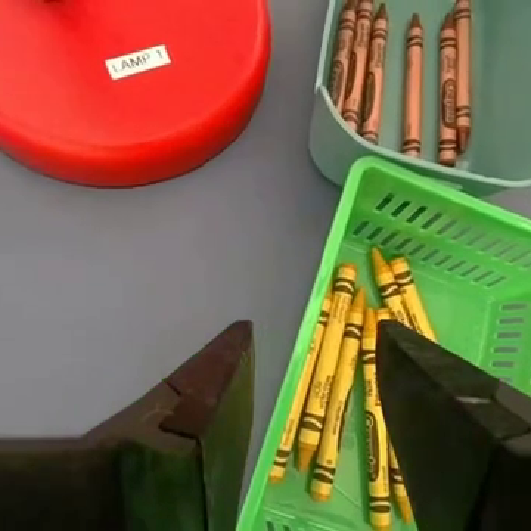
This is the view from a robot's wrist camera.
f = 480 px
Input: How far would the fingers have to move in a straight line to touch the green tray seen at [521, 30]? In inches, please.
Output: Approximately 8.5 inches.
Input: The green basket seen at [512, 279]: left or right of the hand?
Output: Right.
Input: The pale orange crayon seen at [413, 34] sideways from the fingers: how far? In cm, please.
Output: 6.3 centimetres to the right.
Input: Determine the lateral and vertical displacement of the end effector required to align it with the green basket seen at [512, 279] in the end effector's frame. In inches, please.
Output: 3.8 inches to the right; 1.0 inches down.
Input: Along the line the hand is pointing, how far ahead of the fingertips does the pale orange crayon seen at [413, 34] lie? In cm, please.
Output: Approximately 18.3 centimetres.
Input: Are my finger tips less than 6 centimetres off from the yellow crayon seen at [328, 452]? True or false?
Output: False.
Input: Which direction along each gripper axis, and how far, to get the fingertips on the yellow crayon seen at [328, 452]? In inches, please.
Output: 0.5 inches to the right; 3.4 inches down; 2.5 inches forward.
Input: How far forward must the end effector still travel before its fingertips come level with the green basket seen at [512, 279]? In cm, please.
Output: Approximately 10.6 centimetres.
